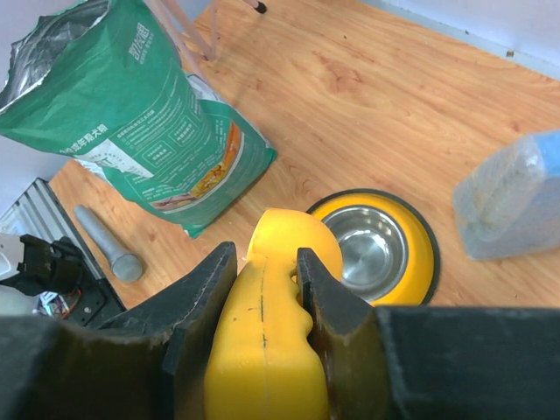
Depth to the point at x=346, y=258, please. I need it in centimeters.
54.0 centimeters.
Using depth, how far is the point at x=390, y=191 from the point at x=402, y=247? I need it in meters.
0.107 meters.
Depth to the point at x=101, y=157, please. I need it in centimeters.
40.5 centimeters.
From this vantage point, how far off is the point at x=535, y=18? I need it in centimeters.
50.5 centimeters.
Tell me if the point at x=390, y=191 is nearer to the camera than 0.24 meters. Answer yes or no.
No.
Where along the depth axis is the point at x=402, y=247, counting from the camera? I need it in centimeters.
48.1 centimeters.
